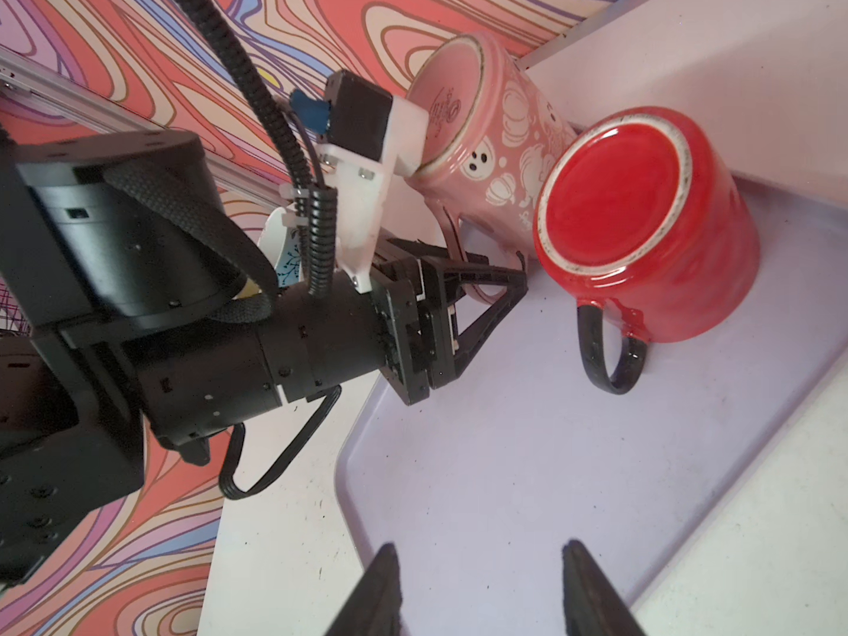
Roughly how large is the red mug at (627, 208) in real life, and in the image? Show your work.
Physical span ≈ 11.1 cm
Endpoints: (589, 128), (689, 338)
Span in the image = √((689 − 589)² + (338 − 128)²) = 233 px
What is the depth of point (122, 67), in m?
0.508
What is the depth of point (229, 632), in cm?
53.0
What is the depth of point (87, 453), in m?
0.150
